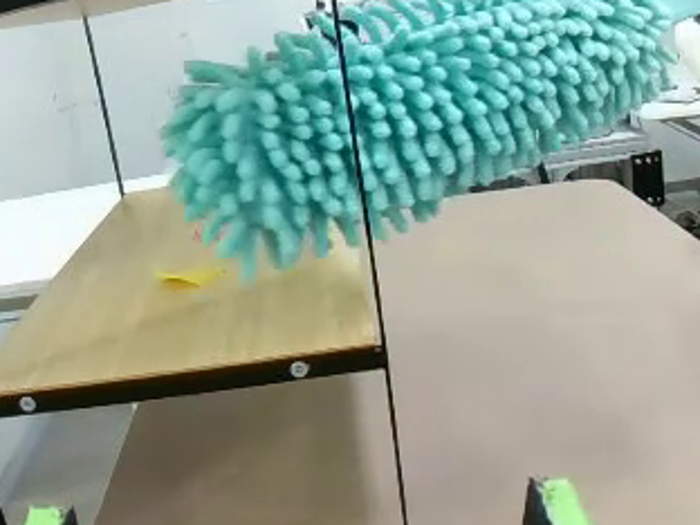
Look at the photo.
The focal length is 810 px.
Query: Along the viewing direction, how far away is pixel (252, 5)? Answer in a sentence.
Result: The distance from the camera to pixel (252, 5) is 3317 millimetres.
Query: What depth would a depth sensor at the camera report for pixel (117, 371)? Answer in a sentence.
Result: The depth of pixel (117, 371) is 354 millimetres.
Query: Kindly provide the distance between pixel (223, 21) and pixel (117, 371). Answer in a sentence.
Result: Measured point to point, pixel (223, 21) and pixel (117, 371) are 3182 millimetres apart.
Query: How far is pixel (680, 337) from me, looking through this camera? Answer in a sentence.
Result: The camera is separated from pixel (680, 337) by 660 millimetres.
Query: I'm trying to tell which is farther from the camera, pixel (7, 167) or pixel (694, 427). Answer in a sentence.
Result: Between pixel (7, 167) and pixel (694, 427), the more distant from the lens is pixel (7, 167).
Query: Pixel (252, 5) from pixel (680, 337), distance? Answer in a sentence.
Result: Taking depth into account, pixel (252, 5) and pixel (680, 337) are 2975 millimetres apart.
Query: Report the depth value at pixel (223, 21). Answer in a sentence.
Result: From the viewpoint of this photo, pixel (223, 21) is 3320 millimetres away.
